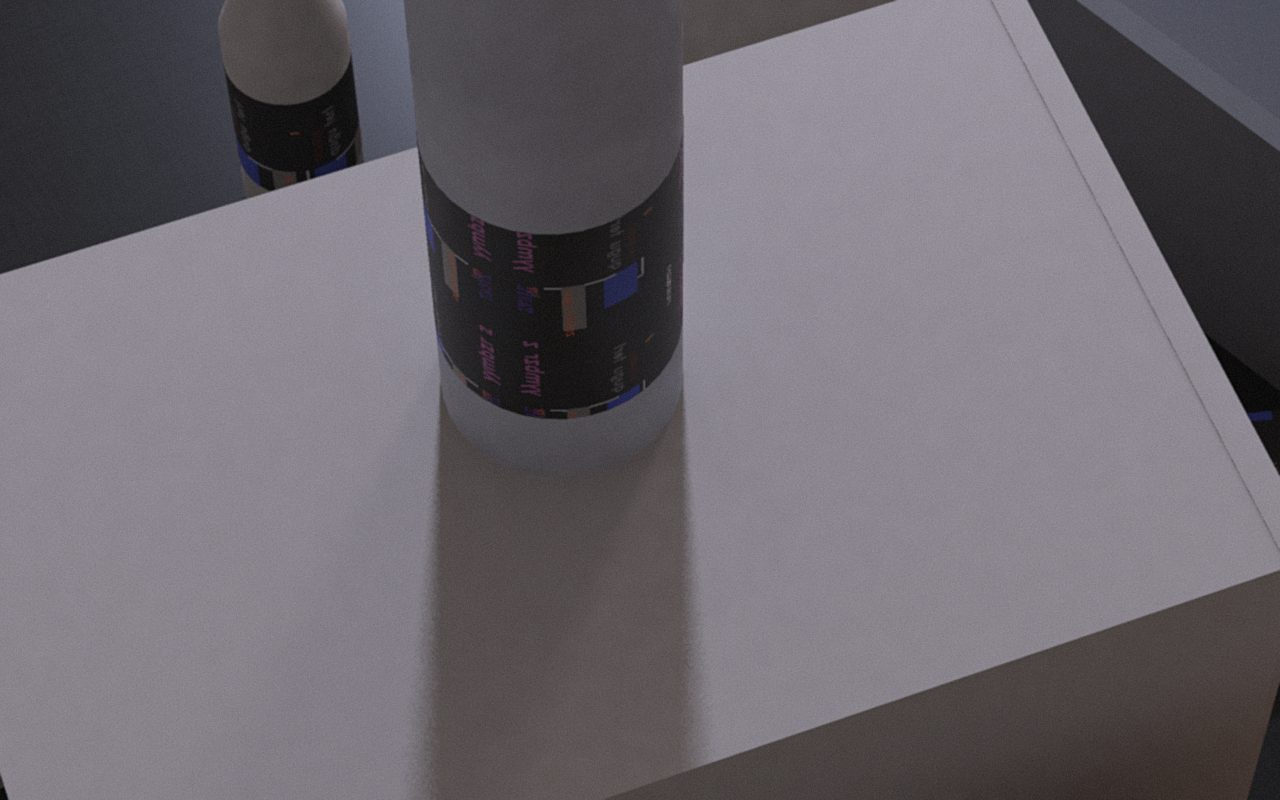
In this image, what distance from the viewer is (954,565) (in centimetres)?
139.3

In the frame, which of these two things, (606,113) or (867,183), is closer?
(606,113)

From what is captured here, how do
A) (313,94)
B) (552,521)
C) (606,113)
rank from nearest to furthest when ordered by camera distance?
(606,113) → (552,521) → (313,94)

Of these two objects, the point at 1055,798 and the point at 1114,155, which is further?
the point at 1114,155

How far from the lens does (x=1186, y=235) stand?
1864 mm

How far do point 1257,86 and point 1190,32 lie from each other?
0.046 metres

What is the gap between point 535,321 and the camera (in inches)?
52.21

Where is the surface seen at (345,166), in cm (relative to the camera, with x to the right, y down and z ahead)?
(-14.2, -11.2, 190.6)

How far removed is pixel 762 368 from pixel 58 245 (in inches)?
23.88

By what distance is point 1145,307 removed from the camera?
57.04 inches

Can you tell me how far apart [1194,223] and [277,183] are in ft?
1.432

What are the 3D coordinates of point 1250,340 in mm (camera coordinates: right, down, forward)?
(290, -28, 1882)

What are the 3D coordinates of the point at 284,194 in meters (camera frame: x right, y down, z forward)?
(-0.133, -0.077, 1.479)

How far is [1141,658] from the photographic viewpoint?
1.411m

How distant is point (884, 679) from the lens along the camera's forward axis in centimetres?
137.0

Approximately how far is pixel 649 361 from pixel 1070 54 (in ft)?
1.721

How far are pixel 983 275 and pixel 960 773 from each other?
18.3 cm

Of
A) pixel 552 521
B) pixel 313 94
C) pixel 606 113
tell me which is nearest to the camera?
pixel 606 113

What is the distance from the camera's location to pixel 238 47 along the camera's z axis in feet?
5.980

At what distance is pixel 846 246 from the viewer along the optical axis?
1.464 m

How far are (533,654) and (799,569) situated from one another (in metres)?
0.099

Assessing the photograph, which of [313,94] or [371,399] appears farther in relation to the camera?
[313,94]

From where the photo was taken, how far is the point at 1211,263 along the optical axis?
1.863 m
